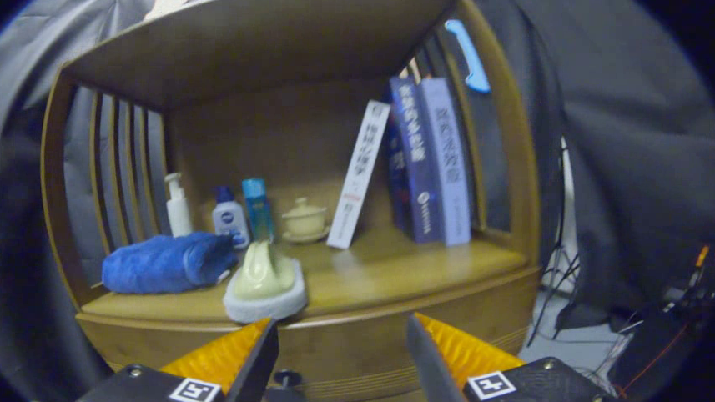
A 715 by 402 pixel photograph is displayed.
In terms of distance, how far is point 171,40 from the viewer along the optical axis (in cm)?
24.3

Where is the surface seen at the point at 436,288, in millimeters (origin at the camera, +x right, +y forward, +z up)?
(71, 223, -87)

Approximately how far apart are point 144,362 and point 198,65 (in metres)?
0.494

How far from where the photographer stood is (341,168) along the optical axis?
0.559 metres

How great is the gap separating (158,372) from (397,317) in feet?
0.607

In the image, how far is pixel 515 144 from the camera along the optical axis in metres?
0.240

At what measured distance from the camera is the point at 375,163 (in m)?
0.542

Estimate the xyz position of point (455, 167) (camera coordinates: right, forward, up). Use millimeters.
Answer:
(124, 328, 50)

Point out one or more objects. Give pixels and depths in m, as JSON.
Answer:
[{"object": "wooden cabinet", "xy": [511, 181], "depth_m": 0.257}, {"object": "leaning white book", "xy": [359, 174], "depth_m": 0.389}, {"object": "white pump bottle", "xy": [178, 206], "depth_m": 0.429}, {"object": "rolled blue towel", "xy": [168, 263], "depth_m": 0.248}, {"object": "lidded cream cup", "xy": [304, 220], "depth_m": 0.440}, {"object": "countertop", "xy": [402, 264], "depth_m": 0.293}]

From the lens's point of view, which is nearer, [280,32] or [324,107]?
[280,32]

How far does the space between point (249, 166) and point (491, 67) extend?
482mm

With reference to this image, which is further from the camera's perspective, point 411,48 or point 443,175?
point 411,48

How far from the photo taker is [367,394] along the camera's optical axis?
0.204 metres

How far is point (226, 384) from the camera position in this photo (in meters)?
0.066

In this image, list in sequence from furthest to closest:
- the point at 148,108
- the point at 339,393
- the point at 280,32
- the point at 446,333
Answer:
the point at 148,108 > the point at 280,32 > the point at 339,393 > the point at 446,333

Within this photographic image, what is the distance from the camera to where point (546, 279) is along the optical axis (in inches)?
37.49

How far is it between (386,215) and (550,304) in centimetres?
115.6

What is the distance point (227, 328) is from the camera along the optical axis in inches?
7.44
